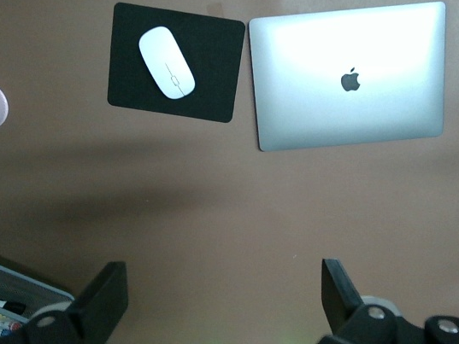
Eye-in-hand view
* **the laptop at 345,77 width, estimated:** 20.8 cm
